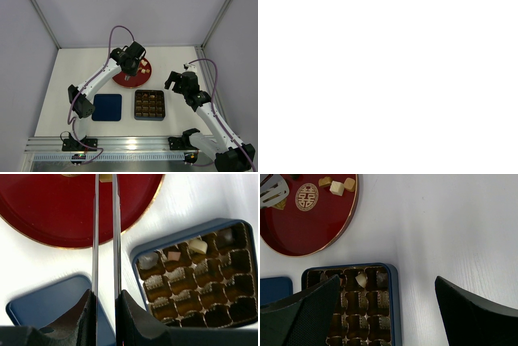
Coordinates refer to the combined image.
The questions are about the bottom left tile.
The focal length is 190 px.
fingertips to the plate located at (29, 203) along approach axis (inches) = 8
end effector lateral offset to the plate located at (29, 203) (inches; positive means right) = -5
